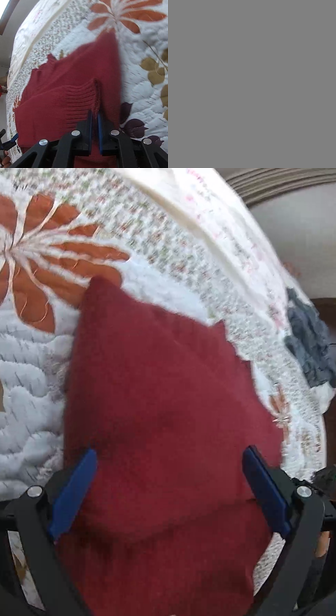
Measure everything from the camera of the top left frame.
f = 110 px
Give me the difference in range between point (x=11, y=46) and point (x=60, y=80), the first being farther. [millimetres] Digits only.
1547
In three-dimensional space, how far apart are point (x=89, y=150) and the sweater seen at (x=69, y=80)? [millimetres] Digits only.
136
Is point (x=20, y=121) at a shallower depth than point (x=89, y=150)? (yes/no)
No
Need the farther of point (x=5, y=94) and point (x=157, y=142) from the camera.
point (x=5, y=94)
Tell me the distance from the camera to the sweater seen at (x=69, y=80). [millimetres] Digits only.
187
